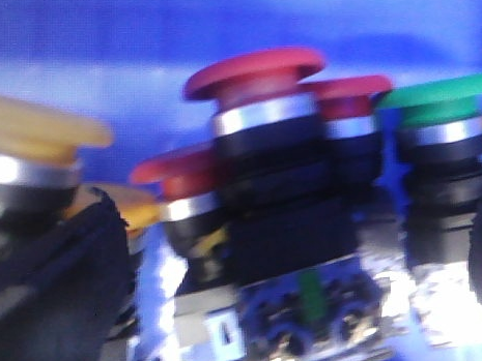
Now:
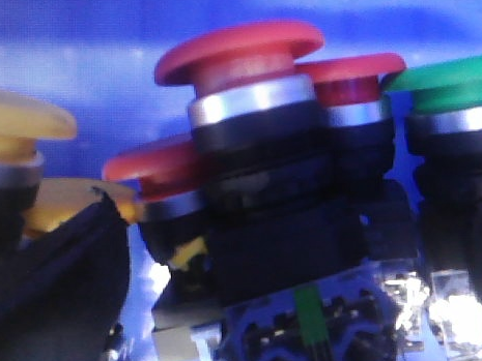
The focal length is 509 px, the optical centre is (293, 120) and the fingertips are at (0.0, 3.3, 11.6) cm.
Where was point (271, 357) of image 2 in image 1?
[278, 330]
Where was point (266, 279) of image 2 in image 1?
[275, 264]
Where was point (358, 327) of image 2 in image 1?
[351, 306]
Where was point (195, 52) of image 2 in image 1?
[219, 73]
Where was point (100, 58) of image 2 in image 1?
[125, 76]
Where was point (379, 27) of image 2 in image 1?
[371, 52]
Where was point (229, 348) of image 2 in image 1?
[244, 322]
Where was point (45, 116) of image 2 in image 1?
[89, 125]
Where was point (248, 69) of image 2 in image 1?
[262, 88]
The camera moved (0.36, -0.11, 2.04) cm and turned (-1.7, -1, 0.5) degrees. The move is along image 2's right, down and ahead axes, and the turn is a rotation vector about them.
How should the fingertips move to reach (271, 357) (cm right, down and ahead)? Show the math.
Same point in image 1: (278, 330)
Lens distortion: small
Without the rotation = (278, 330) rotated by (1.7, 1, -0.5) degrees = (289, 313)
Parallax in y = 313 - 357 = -44 px
Pixels from centre = 313 - 120 = 193 px
Depth = (focal length × move down - pixels from centre × move ahead) / parallax = (509 × (-0.11) - 193 × 2.04) / (-44) = (-55.99 - 393.72) / (-44) = -449.71 / (-44) = 10.2 cm
Right of the camera = (x - centre x) × depth / focal length = (271 - 293) × 10.2 / 509 = -0.4 cm
Down from the camera = (y - centre y) × depth / focal length = (357 - 120) × 10.2 / 509 = 4.7 cm
From the fingertips = (right, down, depth) - fingertips = (-0.4, 4.7, 10.2) - (0.0, 3.3, 11.6) = (-0.4, 1.4, -1.4) cm
Between the fingers? yes
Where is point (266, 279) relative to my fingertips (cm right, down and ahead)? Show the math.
Same point in image 1: (275, 264)
Lens distortion: small
Without the rotation = (275, 264) rotated by (1.7, 1, -0.5) degrees = (285, 248)
Parallax in y = 248 - 279 = -31 px
Pixels from centre = 248 - 120 = 128 px
Depth = (focal length × move down - pixels from centre × move ahead) / parallax = (509 × (-0.11) - 128 × 2.04) / (-31) = (-55.99 - 261.12) / (-31) = -317.11 / (-31) = 10.2 cm
Right of the camera = (x - centre x) × depth / focal length = (266 - 293) × 10.2 / 509 = -0.5 cm
Down from the camera = (y - centre y) × depth / focal length = (279 - 120) × 10.2 / 509 = 3.2 cm
From the fingertips = (right, down, depth) - fingertips = (-0.5, 3.2, 10.2) - (0.0, 3.3, 11.6) = (-0.5, -0.1, -1.4) cm
Between the fingers? yes
